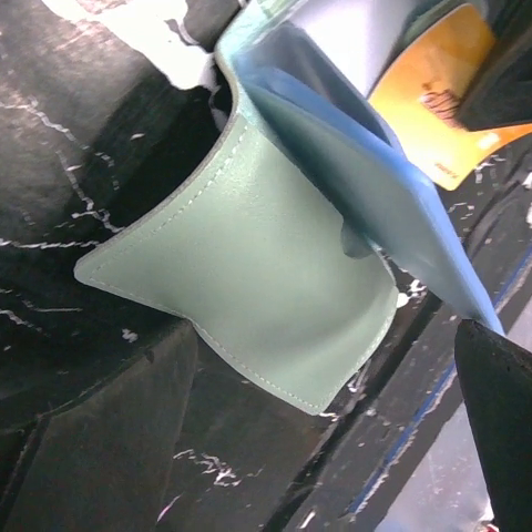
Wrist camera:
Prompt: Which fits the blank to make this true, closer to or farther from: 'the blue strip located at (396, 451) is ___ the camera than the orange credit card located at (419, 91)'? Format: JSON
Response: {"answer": "farther from"}

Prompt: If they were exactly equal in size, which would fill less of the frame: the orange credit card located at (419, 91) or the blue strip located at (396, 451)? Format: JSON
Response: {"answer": "the blue strip"}

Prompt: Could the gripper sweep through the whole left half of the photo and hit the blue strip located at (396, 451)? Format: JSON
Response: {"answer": "no"}

